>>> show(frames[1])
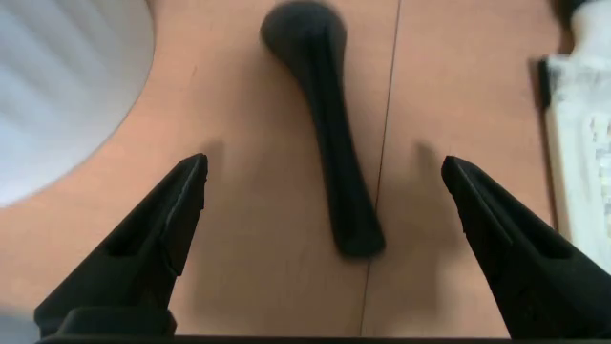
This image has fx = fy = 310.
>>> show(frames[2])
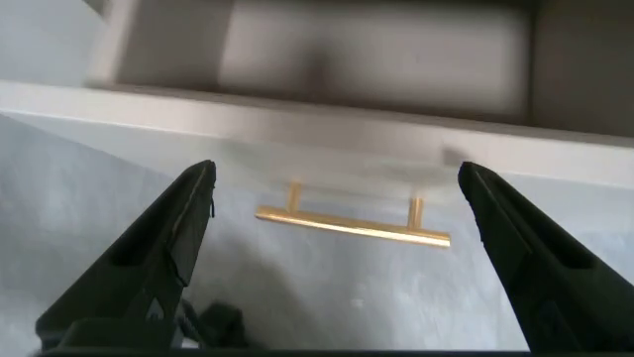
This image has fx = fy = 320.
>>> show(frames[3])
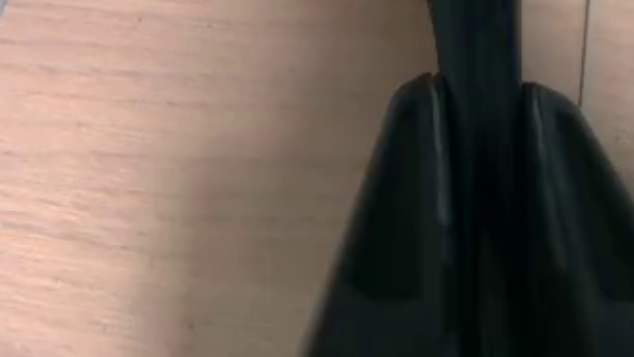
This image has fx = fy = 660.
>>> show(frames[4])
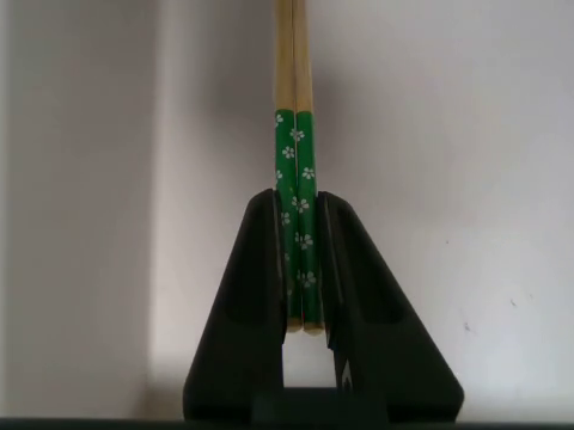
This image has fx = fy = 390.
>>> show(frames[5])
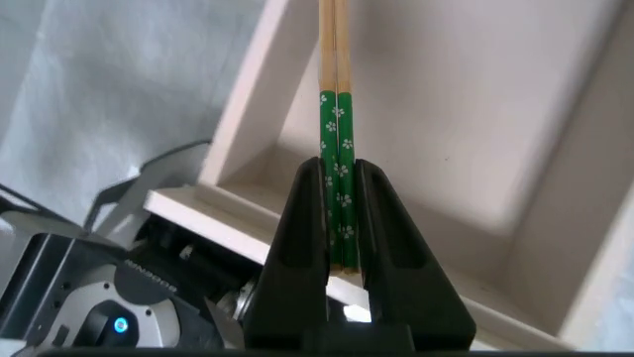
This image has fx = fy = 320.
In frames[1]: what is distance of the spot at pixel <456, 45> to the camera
I'd estimate 21.7 centimeters.
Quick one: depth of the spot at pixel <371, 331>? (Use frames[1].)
The spot at pixel <371, 331> sits about 14.3 centimeters away.
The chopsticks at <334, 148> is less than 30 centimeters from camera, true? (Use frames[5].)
Yes.
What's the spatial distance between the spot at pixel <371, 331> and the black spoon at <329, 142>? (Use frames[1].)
9.1 centimeters or so.
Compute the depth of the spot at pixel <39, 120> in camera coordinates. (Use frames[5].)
The camera is 97.4 centimeters from the spot at pixel <39, 120>.
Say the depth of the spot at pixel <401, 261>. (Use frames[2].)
About 66.9 centimeters.
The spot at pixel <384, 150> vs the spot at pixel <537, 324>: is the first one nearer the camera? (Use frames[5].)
No.
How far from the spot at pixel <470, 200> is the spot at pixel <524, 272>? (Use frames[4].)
Just about 5.8 centimeters.
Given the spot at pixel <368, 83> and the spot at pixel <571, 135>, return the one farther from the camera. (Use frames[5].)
The spot at pixel <368, 83> is deeper.
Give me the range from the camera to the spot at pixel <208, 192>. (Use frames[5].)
Depth: 31.2 centimeters.
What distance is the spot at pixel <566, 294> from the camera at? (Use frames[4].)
It's about 25.6 centimeters away.
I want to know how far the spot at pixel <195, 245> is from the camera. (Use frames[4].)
The camera is 26.6 centimeters from the spot at pixel <195, 245>.
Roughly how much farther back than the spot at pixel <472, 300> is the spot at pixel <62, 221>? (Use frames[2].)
Something like 11.3 centimeters.
